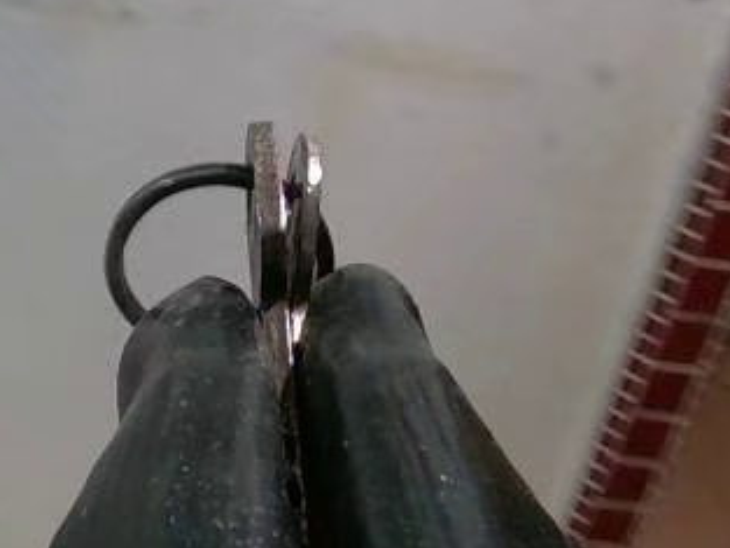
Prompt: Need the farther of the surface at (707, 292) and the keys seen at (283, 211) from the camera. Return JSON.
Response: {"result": "surface at (707, 292)"}

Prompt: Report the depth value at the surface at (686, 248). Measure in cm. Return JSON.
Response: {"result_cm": 82.1}

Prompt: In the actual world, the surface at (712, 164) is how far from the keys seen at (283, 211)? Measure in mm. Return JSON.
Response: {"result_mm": 758}

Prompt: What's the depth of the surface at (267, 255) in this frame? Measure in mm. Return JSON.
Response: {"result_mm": 95}

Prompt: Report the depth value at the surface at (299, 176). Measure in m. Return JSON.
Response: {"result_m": 0.104}

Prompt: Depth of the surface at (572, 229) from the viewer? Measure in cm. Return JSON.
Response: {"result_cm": 83.5}

